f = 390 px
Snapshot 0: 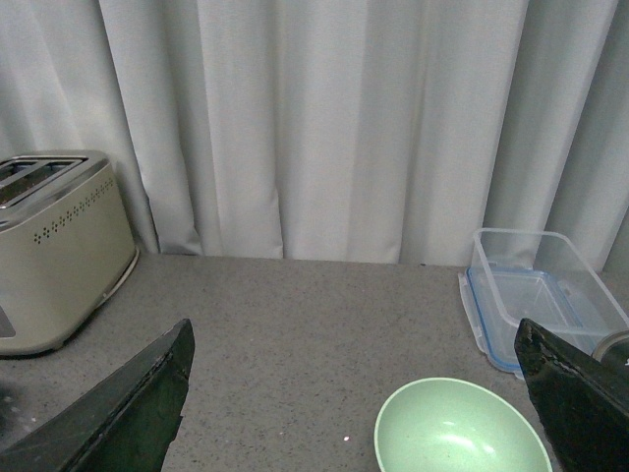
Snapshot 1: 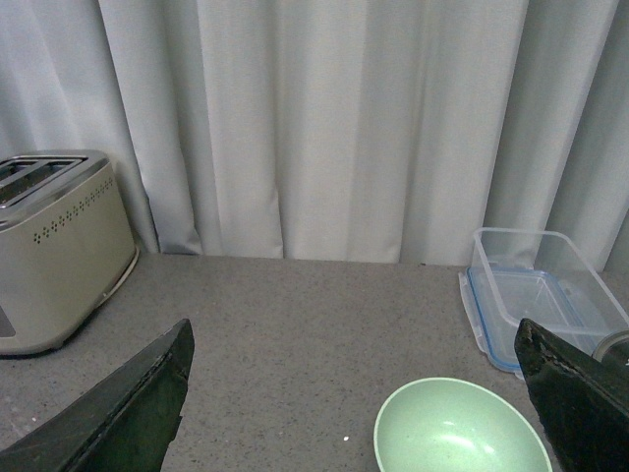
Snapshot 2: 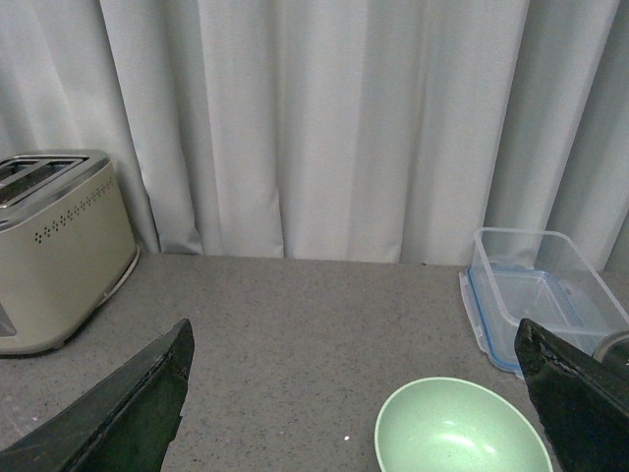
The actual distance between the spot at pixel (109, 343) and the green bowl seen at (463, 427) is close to 41.8 centimeters.
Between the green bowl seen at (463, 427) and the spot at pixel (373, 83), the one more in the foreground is the green bowl seen at (463, 427).
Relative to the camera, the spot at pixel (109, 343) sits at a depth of 48.7 centimeters.
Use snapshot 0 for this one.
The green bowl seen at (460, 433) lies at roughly 36.5 centimeters from the camera.
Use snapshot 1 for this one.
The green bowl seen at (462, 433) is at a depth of 36.4 centimeters.
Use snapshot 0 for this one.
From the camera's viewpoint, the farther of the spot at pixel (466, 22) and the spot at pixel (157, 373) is the spot at pixel (466, 22).
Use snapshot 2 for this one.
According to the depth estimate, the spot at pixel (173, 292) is 57.2 centimeters from the camera.
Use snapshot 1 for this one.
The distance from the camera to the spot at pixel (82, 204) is 50.4 centimeters.
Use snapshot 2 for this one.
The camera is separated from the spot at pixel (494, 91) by 49.6 centimeters.
